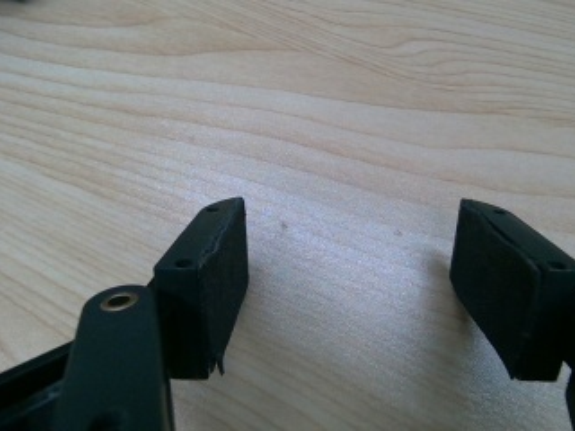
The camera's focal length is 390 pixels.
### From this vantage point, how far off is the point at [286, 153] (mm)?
The point at [286, 153] sits about 128 millimeters away.

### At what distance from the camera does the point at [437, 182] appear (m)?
It's 0.119 meters away.

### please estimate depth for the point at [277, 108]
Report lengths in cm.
Its depth is about 13.8 centimeters.

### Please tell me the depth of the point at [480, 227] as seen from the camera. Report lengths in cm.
7.7 centimeters or so.

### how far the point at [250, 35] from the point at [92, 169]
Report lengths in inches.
About 3.2 inches apart.

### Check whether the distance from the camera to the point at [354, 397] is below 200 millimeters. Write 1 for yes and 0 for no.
1

